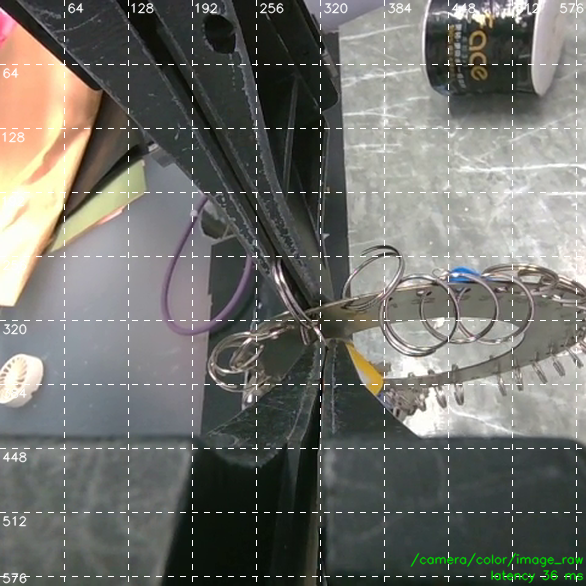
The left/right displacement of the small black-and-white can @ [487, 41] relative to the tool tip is 12.6 centimetres to the right.
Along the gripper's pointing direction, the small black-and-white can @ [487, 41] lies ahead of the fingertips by 34.4 centimetres.
